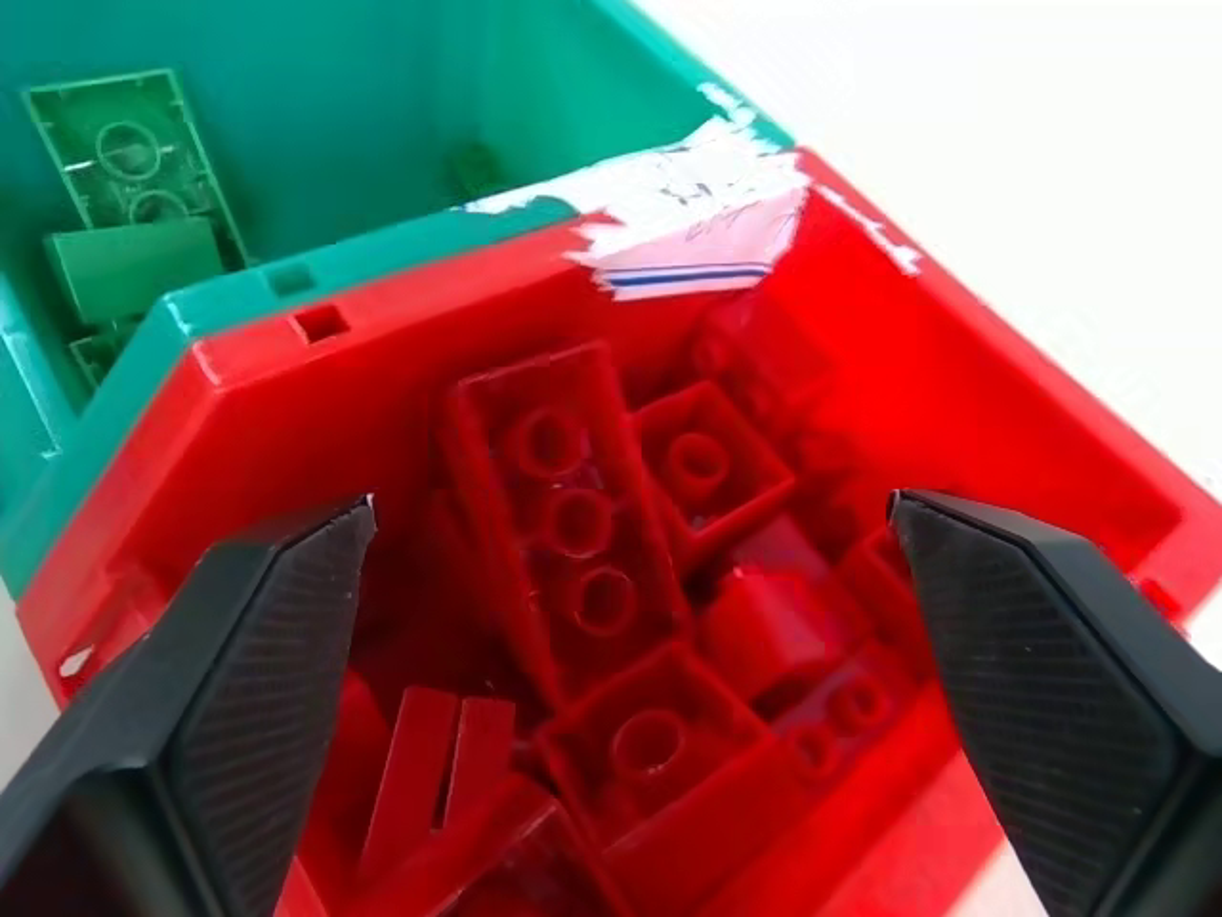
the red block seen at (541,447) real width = 0.03 metres
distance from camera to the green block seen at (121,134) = 0.17 metres
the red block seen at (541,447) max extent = 0.06 metres
